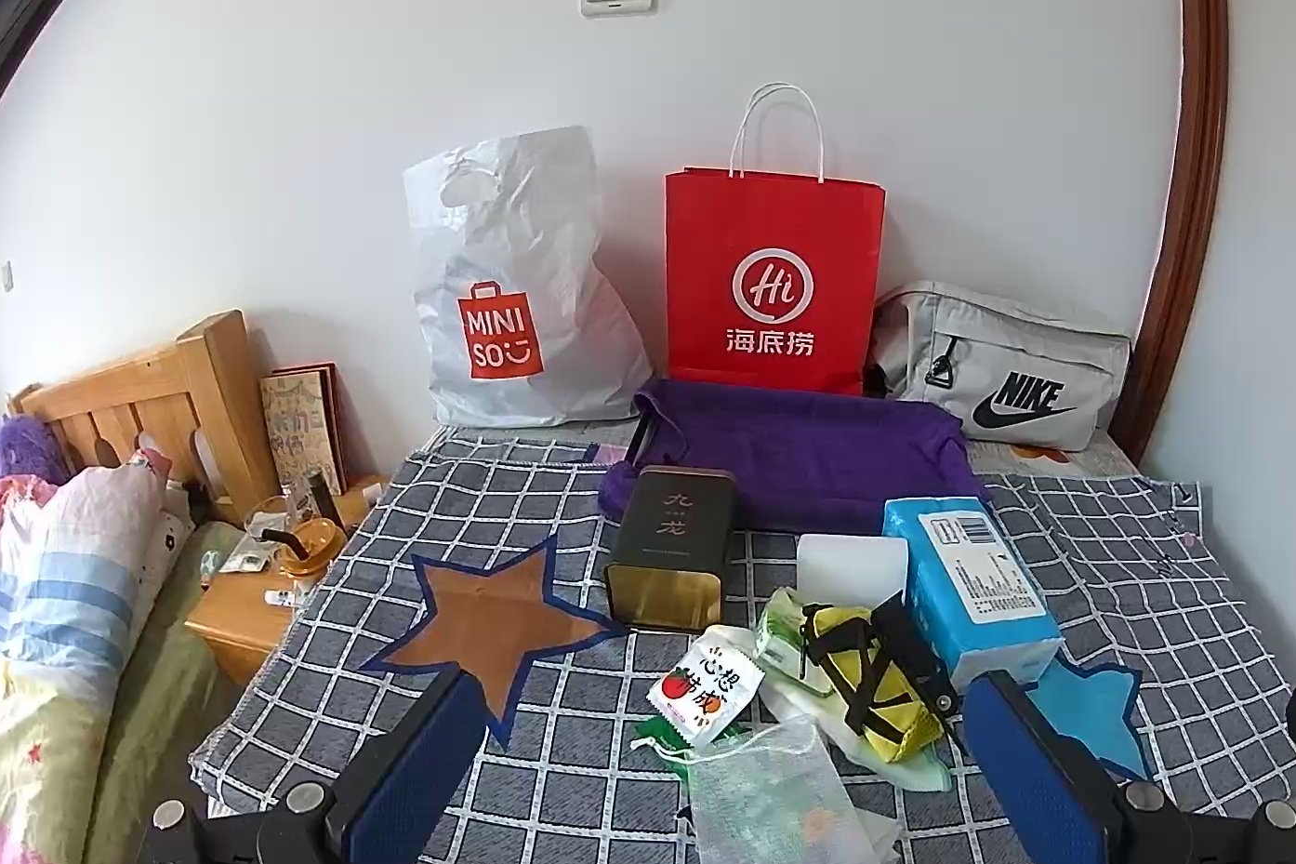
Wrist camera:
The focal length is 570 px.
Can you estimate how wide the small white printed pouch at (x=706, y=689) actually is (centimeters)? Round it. about 6 cm
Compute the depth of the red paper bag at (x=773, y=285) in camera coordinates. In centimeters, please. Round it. about 57 cm
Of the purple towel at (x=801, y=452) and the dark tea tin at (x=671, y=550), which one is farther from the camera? the purple towel
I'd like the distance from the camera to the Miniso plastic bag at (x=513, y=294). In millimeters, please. about 487 mm
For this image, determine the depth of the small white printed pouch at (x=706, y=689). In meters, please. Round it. about 0.33 m
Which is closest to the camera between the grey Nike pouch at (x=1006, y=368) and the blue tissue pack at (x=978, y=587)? the blue tissue pack
